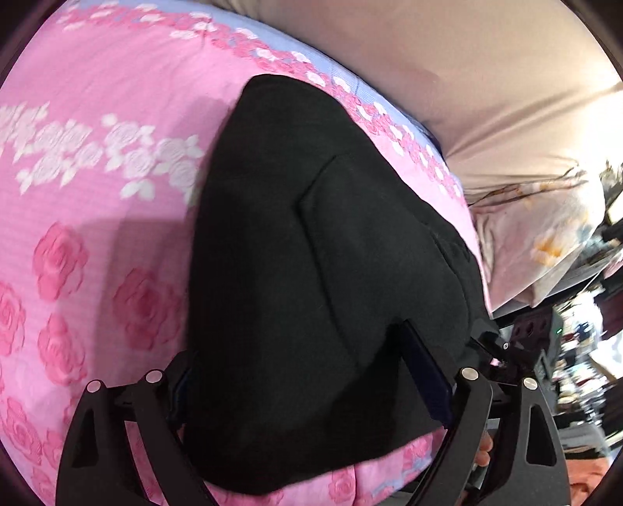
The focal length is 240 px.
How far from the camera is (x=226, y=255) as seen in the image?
99 millimetres

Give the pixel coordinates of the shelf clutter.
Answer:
(576, 350)

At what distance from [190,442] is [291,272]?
8.9cm

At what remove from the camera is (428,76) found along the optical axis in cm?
32.2

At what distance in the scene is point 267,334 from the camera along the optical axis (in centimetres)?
9.1

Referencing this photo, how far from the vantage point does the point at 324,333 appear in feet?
0.334

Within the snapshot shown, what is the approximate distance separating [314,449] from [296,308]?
2.60 inches

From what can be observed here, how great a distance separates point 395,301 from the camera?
0.124m

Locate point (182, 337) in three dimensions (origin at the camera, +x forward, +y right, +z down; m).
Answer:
(0.102, -0.062, 0.037)

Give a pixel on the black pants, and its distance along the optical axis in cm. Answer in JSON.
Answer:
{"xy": [312, 273], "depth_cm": 10.8}

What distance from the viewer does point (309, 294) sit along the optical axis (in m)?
0.104

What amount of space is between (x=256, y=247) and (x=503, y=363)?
21.7 cm

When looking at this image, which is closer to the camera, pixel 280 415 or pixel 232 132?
pixel 280 415

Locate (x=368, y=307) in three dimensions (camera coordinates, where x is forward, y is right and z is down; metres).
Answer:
(0.115, 0.029, 0.022)

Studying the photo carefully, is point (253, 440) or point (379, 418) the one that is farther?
point (379, 418)

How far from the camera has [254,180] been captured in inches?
4.45

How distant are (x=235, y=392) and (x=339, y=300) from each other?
6.1 cm

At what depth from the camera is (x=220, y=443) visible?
0.236 feet

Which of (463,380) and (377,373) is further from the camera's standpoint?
(377,373)
